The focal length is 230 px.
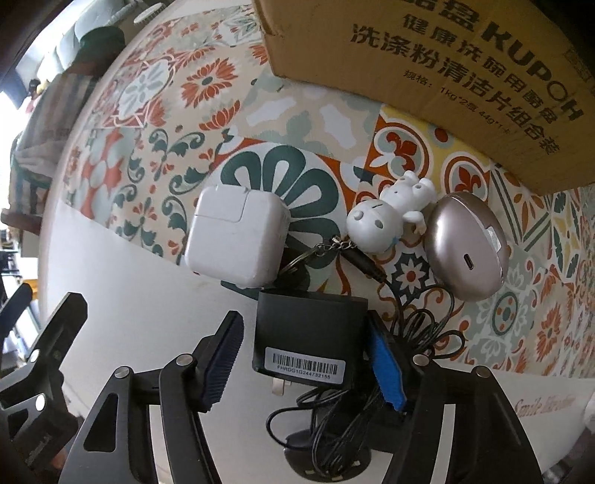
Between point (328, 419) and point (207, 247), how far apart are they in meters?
0.108

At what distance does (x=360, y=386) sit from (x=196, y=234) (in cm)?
11.2

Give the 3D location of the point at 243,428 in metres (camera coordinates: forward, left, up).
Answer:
(0.132, 0.043, -0.128)

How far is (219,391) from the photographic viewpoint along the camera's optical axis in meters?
0.074

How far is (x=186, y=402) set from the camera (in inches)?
2.03

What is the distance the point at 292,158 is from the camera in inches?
5.02

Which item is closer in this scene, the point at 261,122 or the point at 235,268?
the point at 235,268

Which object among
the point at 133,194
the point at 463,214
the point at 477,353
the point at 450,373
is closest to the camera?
the point at 450,373

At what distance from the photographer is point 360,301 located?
9.7 cm

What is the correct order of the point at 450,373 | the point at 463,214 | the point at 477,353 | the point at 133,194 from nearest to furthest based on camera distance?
the point at 450,373
the point at 463,214
the point at 477,353
the point at 133,194

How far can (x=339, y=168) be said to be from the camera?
12.6cm

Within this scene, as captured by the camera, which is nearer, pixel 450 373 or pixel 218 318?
pixel 450 373

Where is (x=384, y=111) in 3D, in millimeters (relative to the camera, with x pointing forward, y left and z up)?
(123, -55, 95)

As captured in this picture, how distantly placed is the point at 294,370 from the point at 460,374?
0.072 m

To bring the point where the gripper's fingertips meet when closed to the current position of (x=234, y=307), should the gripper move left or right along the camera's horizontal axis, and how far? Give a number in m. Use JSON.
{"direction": "left", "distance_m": 0.041}

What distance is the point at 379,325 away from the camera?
0.315 ft

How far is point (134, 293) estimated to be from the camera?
0.458 ft

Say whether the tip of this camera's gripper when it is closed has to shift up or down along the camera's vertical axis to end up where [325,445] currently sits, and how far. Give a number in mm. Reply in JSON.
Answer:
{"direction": "down", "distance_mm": 71}

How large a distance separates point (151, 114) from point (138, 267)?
0.433 ft

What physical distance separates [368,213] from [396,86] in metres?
0.081

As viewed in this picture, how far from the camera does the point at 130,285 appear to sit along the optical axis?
140 mm

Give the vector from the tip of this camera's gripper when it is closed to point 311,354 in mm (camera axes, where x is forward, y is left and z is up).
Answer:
(-35, -4, -7)

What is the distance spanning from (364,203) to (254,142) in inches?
3.20

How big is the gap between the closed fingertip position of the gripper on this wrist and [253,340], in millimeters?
33

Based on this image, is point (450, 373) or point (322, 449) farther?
point (322, 449)

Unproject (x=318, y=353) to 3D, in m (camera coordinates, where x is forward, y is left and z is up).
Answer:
(0.094, -0.008, -0.042)

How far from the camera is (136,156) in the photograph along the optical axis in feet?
0.460
